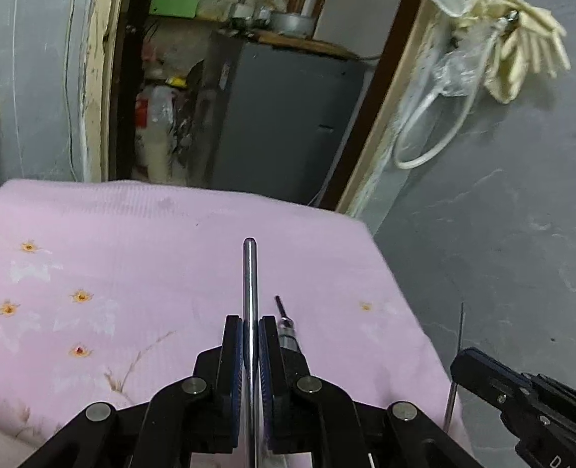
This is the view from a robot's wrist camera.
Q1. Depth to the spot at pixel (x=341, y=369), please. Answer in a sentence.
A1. The range from the camera to the spot at pixel (x=341, y=369) is 24.0 cm.

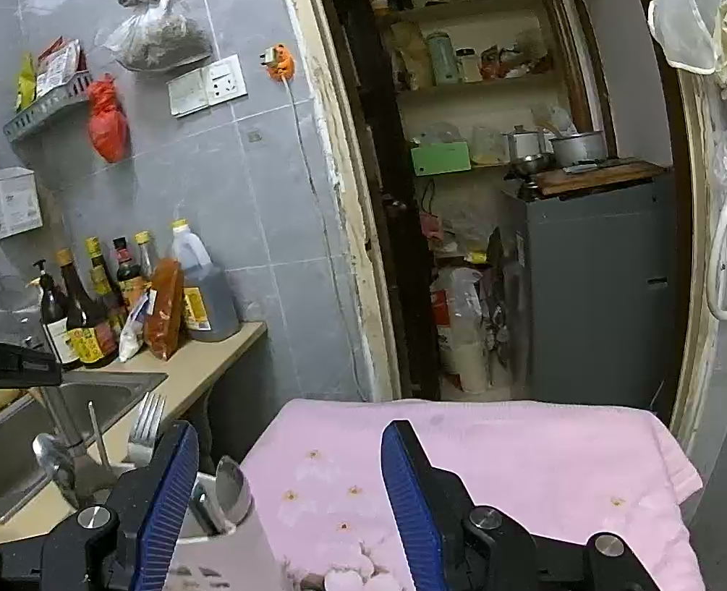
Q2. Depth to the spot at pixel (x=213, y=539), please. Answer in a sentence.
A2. The range from the camera to the spot at pixel (x=213, y=539) is 22.8 cm.

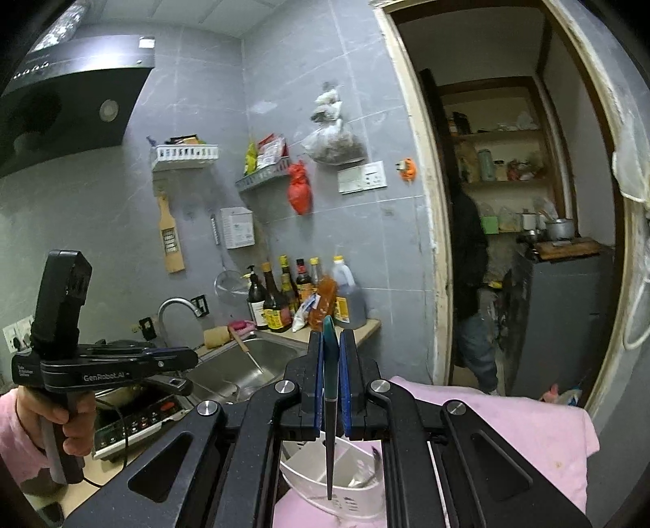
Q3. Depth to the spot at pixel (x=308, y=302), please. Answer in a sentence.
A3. The range from the camera to the spot at pixel (x=308, y=302) is 88.6 cm.

